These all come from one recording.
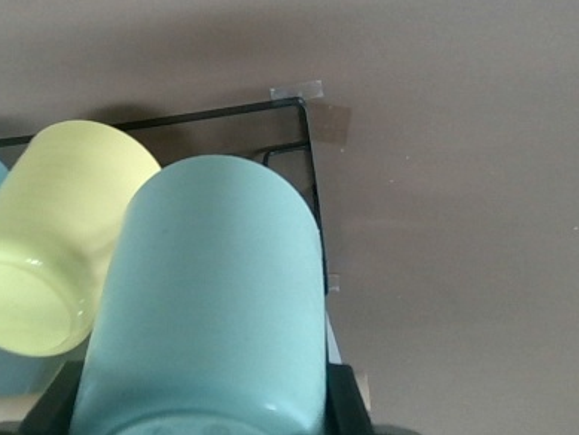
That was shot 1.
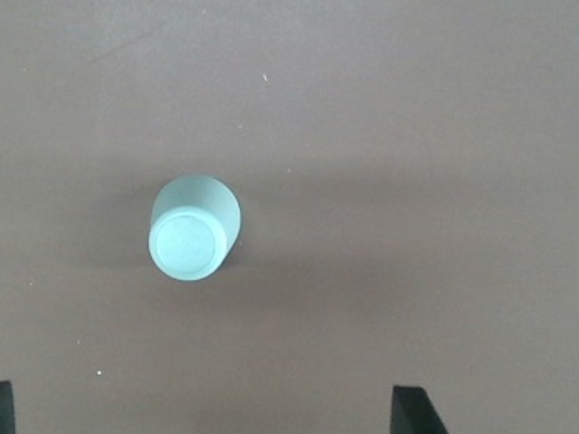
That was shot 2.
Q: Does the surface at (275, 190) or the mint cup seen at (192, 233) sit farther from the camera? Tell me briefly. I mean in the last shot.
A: Probably the surface at (275, 190).
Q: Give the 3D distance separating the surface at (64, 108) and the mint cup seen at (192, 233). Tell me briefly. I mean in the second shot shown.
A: Looks like 16.3 centimeters.
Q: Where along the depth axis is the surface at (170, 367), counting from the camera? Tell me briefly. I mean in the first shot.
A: Approximately 11.8 centimeters.
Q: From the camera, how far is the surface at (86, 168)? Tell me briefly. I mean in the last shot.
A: Depth: 52.9 centimeters.
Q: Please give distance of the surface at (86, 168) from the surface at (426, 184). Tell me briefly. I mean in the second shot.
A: Approximately 28.7 centimeters.
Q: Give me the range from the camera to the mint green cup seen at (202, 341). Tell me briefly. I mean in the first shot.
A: It's about 12.3 centimeters away.
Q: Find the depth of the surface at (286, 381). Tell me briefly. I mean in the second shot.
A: About 58.7 centimeters.
